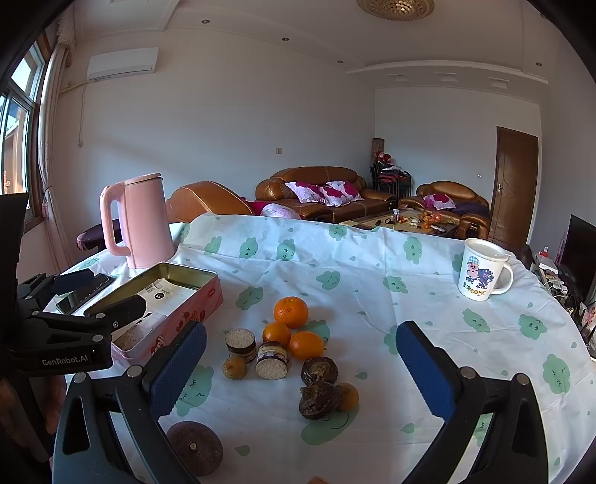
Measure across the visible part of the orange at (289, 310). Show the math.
True size ≈ 4.7 cm
Edge pixels: (276, 303), (307, 319)
Size in pixels = sqrt((307 - 276)^2 + (319 - 303)^2) = 35 px
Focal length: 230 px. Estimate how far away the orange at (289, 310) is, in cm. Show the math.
Depth = focal length * true size / size in pixels = 230 * 4.7 / 35 = 30.9 cm
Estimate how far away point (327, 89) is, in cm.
307.1
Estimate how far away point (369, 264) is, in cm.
47.2
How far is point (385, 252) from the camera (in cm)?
47.0
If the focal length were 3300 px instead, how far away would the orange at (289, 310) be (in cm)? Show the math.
Depth = focal length * true size / size in pixels = 3300 * 4.7 / 35 = 443.1 cm
